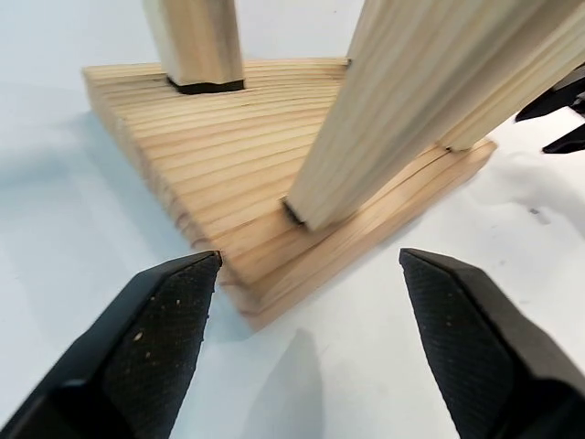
Estimate the real-world distance between pixel (278, 125) and pixel (146, 118). I need it in mm.
Answer:
~67 mm
What's the depth to pixel (381, 407) in mm?
Answer:
About 110 mm.
Give me the range from the camera to pixel (475, 123). I need it in mm.
Answer:
Approximately 191 mm.
How much distance separates the camera from pixel (441, 211) in mm?
Answer:
That's 199 mm.
